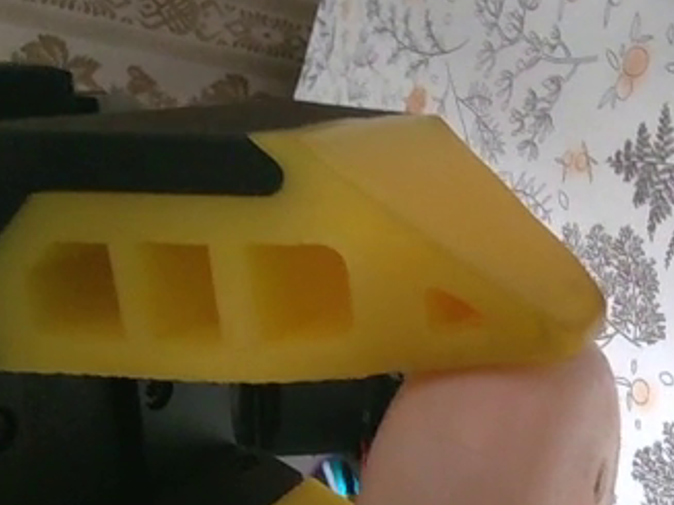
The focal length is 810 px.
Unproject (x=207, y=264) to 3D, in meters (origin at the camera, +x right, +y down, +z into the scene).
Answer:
(-0.013, 0.002, 0.089)

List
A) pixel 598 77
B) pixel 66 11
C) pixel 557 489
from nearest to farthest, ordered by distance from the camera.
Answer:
pixel 557 489 → pixel 598 77 → pixel 66 11

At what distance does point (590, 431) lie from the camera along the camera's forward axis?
84 millimetres

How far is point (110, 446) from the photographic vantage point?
0.134m

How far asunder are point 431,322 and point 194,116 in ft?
0.116

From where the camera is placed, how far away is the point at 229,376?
3.41 inches

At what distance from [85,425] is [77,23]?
0.550m

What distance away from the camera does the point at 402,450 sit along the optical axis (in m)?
0.081

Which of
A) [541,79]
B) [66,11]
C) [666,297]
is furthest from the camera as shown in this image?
[66,11]

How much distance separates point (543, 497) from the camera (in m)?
0.076

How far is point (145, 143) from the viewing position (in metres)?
0.082

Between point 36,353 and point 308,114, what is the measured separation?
40 mm

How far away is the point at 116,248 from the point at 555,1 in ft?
0.987

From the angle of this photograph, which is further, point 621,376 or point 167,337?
point 621,376

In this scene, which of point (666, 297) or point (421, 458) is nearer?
point (421, 458)

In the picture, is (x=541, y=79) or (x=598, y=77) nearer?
(x=598, y=77)

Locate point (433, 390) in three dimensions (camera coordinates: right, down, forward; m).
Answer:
(0.010, 0.014, 0.082)

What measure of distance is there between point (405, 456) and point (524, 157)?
0.290 meters

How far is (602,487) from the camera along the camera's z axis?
3.60 inches

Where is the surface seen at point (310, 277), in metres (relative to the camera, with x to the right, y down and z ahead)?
(-0.003, 0.003, 0.086)

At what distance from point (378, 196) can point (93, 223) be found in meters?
0.029

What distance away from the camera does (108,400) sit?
134 mm

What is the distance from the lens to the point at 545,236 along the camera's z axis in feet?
0.300
